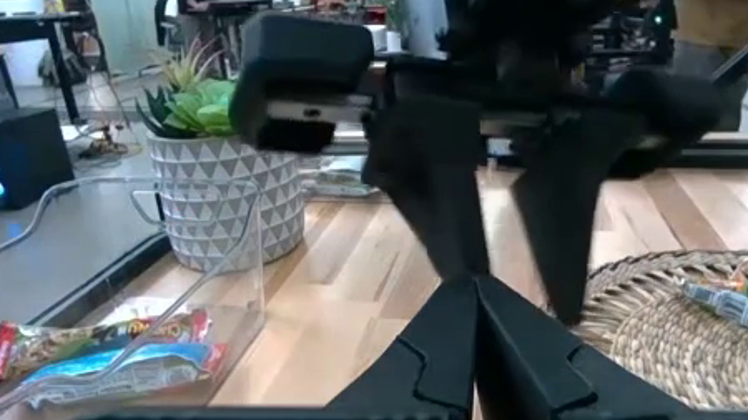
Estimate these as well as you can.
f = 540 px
1. How far does the hand have to reach forward to get level with the small potted plant seen at x=196, y=146? Reply in plain English.
The remaining forward travel before the fingers are even with the small potted plant seen at x=196, y=146 is 34.5cm.
2. L/R offset to the small potted plant seen at x=196, y=146 from the tips? Reply in plain English.
The lateral move that lines the hand up with the small potted plant seen at x=196, y=146 is 20.8cm left.
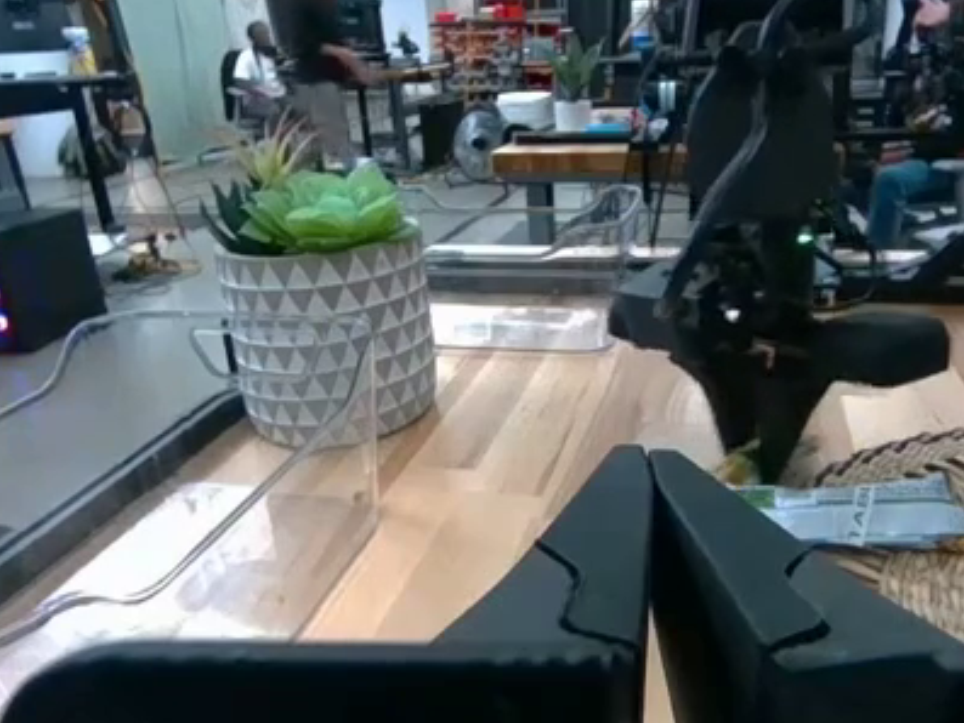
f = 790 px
3. How far does the hand have to reach forward to get level with the potted plant seen at x=319, y=238? Reply in plain English.
The remaining forward travel before the fingers are even with the potted plant seen at x=319, y=238 is 36.2cm.
4. L/R offset to the potted plant seen at x=319, y=238 from the tips? Reply in plain English.
The lateral move that lines the hand up with the potted plant seen at x=319, y=238 is 16.9cm left.
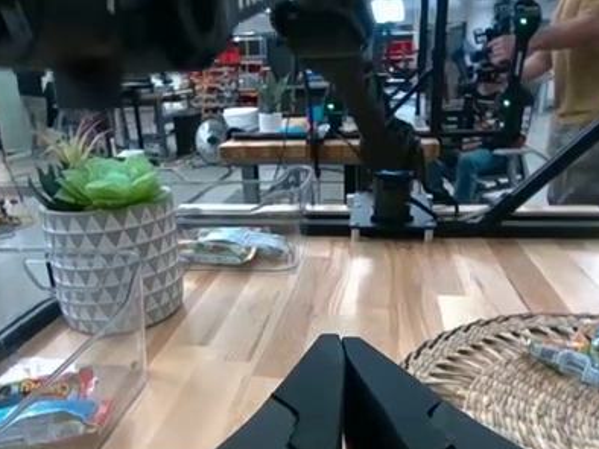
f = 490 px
5. How far does the hand have to reach forward to get level with the small potted plant seen at x=105, y=197? Reply in plain English.
The remaining forward travel before the fingers are even with the small potted plant seen at x=105, y=197 is 35.1cm.
6. L/R offset to the small potted plant seen at x=105, y=197 from the tips? Reply in plain English.
The lateral move that lines the hand up with the small potted plant seen at x=105, y=197 is 19.2cm left.
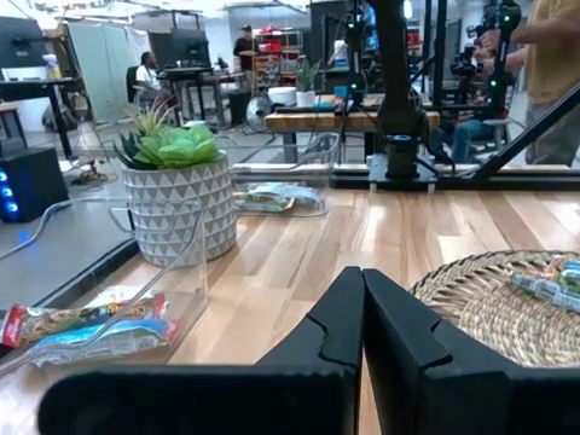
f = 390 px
7. How far does the hand have to reach forward to get level with the small potted plant seen at x=174, y=161? Reply in plain English.
The remaining forward travel before the fingers are even with the small potted plant seen at x=174, y=161 is 35.2cm.
8. L/R offset to the small potted plant seen at x=174, y=161 from the tips? Reply in plain English.
The lateral move that lines the hand up with the small potted plant seen at x=174, y=161 is 19.3cm left.
